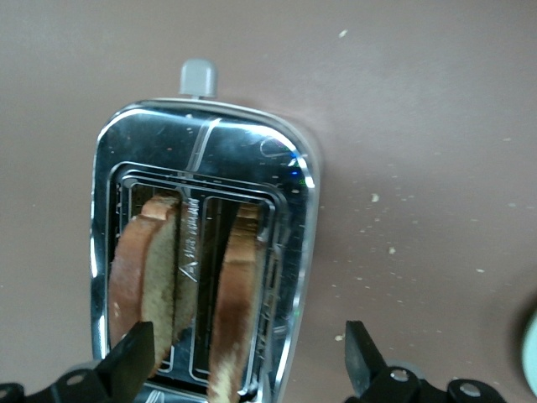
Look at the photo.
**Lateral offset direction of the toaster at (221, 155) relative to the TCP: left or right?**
left

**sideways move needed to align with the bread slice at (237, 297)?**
0.007 m to the left

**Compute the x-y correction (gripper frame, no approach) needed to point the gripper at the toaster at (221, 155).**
0.020 m to the left / 0.089 m up

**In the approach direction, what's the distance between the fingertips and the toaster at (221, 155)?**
0.038 m

